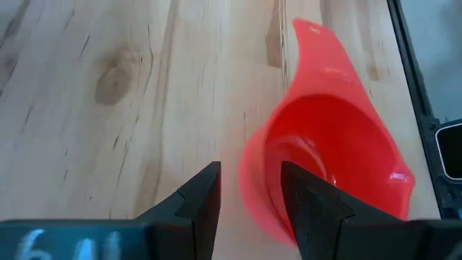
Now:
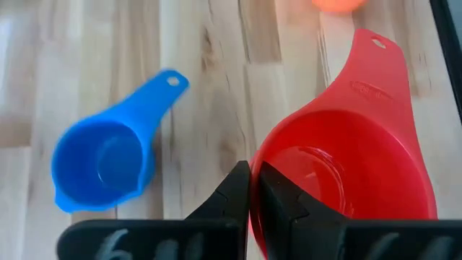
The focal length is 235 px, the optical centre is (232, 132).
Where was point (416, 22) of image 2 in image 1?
[375, 9]
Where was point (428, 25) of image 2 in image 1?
[385, 17]
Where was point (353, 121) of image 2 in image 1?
moved
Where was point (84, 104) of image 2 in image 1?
out of view
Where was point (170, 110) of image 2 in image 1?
out of view
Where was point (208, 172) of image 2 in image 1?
[68, 94]
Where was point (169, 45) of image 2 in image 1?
out of view
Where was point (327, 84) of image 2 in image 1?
[282, 33]
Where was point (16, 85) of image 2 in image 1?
out of view
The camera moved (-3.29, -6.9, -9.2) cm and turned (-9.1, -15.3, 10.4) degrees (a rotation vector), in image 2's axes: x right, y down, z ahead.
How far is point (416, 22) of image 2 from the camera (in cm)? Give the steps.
In image 1: (375, 9)
Lens distortion: small
Corrected for the turn = (375, 9) rotated by (9.1, 15.3, -10.4) degrees = (468, -125)
Shift in y = -125 - 22 = -147 px
Pixels from centre = -125 - 132 = -257 px
Depth = (focal length * move down - pixels from centre * move ahead) / shift = (235 * (-6.9) - (-257) * (-9.2)) / (-147) = (-1621.5 - 2364.4) / (-147) = -3985.9 / (-147) = 27.1 cm
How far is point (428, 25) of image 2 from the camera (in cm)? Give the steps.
In image 1: (385, 17)
Lens distortion: small
Corrected for the turn = (385, 17) rotated by (9.1, 15.3, -10.4) degrees = (487, -119)
Shift in y = -119 - 25 = -144 px
Pixels from centre = -119 - 132 = -251 px
Depth = (focal length * move down - pixels from centre * move ahead) / shift = (235 * (-6.9) - (-251) * (-9.2)) / (-144) = (-1621.5 - 2309.2) / (-144) = -3930.7 / (-144) = 27.3 cm
